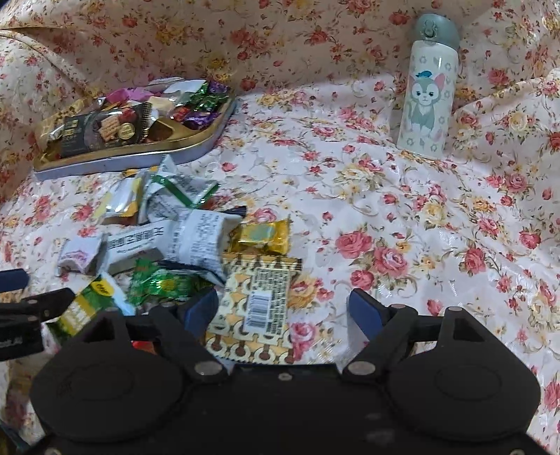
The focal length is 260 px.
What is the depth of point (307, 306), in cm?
16.1
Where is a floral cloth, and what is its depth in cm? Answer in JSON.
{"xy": [465, 229], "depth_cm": 20.6}
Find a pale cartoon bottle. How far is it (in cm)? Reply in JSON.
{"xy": [434, 59], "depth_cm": 22.5}
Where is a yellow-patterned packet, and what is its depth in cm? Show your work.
Pixel: (251, 237)
Opposite edges: (230, 236), (288, 237)
Size in pixels = sqrt((288 - 230)^2 + (237 - 236)^2) = 58 px
Actual size: about 4.1 cm
Distance = focal length * actual size / size in pixels = 260 * 4.1 / 58 = 18.4 cm
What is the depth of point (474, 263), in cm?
18.0
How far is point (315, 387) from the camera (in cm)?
5.1
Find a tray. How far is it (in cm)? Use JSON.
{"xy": [187, 144], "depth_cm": 23.9}
